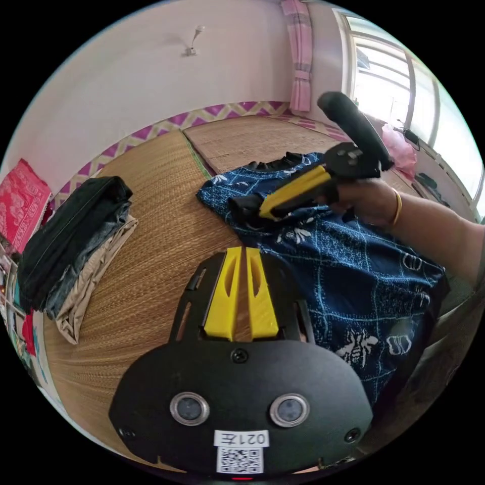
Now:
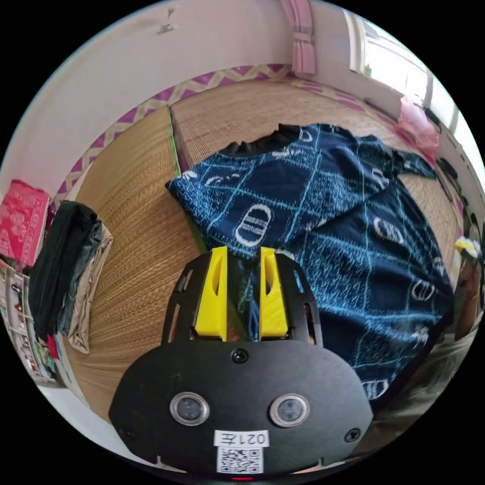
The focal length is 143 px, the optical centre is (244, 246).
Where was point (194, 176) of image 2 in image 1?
[225, 179]
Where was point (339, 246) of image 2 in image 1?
[341, 227]
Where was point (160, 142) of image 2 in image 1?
[183, 156]
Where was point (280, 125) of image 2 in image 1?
[287, 153]
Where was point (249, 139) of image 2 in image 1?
[264, 161]
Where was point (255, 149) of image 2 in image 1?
[270, 167]
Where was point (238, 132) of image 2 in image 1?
[254, 156]
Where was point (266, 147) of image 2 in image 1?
[279, 166]
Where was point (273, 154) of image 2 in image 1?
[284, 171]
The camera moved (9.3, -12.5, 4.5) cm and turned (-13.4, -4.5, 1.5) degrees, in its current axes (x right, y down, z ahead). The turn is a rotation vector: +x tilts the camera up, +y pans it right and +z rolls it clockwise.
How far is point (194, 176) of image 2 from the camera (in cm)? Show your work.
Same point in image 1: (225, 179)
Lens distortion: too large to triangulate
Depth by eye ≈ 32.9 cm
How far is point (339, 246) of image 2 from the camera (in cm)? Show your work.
Same point in image 1: (341, 227)
Lens distortion: too large to triangulate
Depth by eye ≈ 23.2 cm
